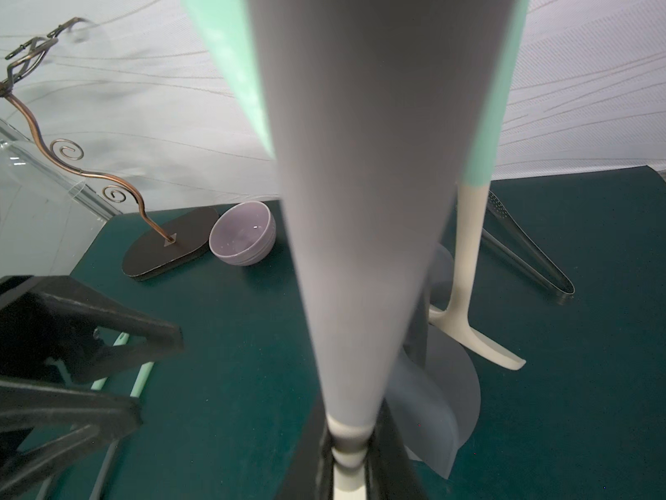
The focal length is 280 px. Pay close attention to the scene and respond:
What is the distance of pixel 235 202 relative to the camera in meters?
0.65

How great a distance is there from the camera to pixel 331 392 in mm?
71

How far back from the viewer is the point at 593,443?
0.884ft

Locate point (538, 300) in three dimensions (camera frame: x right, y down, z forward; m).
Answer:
(0.267, 0.061, 0.352)

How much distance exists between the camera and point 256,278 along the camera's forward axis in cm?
50.9

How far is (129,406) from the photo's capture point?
5.50 inches

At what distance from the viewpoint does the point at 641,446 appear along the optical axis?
0.26 meters

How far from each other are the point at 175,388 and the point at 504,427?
1.451 ft

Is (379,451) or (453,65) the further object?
(379,451)

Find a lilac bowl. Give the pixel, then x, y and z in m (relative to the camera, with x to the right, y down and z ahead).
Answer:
(243, 238), at (-0.163, -0.022, 0.528)

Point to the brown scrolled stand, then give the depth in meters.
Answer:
(170, 255), 0.580 meters

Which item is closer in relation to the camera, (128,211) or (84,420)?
(84,420)

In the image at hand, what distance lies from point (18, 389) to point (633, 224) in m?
0.60

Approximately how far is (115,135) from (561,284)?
2.575ft

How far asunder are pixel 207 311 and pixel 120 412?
0.38 meters

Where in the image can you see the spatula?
(369, 216)

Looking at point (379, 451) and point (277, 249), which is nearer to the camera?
point (379, 451)

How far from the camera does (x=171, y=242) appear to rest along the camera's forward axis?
601 millimetres

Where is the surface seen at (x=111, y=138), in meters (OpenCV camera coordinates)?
(-0.431, -0.203, 0.564)

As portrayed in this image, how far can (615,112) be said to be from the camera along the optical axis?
0.35 metres
